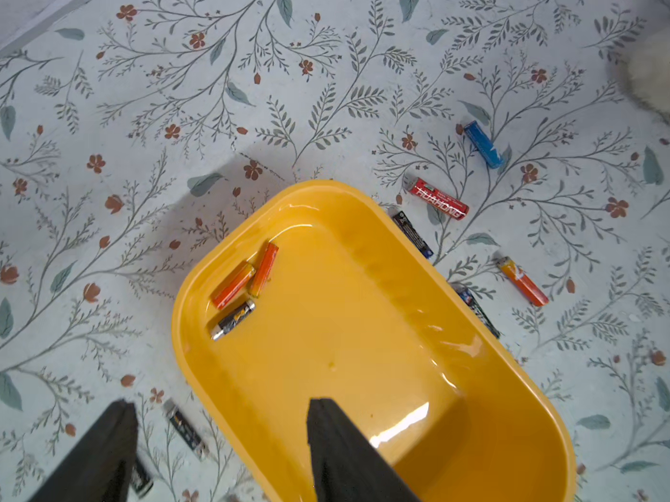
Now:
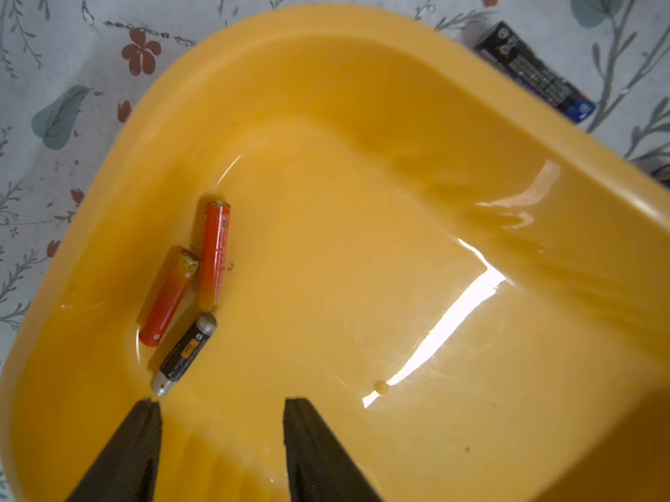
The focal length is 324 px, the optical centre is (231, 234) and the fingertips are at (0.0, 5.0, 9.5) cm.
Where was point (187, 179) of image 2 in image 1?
[260, 231]
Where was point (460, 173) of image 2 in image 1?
[380, 259]
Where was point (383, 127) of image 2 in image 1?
[353, 233]
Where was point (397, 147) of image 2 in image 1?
[357, 244]
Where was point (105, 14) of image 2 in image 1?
[241, 149]
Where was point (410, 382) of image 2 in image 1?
[349, 365]
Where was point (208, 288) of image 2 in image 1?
[258, 284]
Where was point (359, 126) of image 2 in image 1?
[342, 229]
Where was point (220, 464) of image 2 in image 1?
[236, 393]
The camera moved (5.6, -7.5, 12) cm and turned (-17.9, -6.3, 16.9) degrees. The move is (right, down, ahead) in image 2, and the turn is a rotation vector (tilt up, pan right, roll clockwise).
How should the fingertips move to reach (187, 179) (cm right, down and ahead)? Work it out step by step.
In image 1: (260, 231)
Lens distortion: small
With the camera's turn undone = (260, 231) rotated by (17.9, 6.3, -16.9) degrees = (281, 112)
Parallax in x = 281 − 187 = 94 px
Pixels from centre = 281 − 231 = 50 px
Depth = (focal length × move right − pixels from centre × move ahead) ÷ parallax = (324 × 5.6 − 50 × 12) ÷ 94 = (1814.4 − 600) ÷ 94 = 1214.4 ÷ 94 = 12.9 cm
Right of the camera ≈ -1.7 cm
Down from the camera ≈ -2.0 cm
From the fingertips = (right, down, depth) − fingertips = (-1.7, -2.0, 12.9) − (0.0, 5.0, 9.5) = (-1.7, -7.0, 3.4) cm
Would closing now pinch that exact spot? no
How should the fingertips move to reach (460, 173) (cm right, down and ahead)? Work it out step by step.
In image 1: (380, 259)
Lens distortion: small, but non-square pixels can throw off triangulation
Depth by eye ≈ 10.2 cm
Right of the camera ≈ 7.3 cm
Down from the camera ≈ -1.8 cm
From the fingertips = (right, down, depth) − fingertips = (7.3, -1.8, 10.2) − (0.0, 5.0, 9.5) = (7.3, -6.8, 0.7) cm
Would closing now pinch that exact spot? no
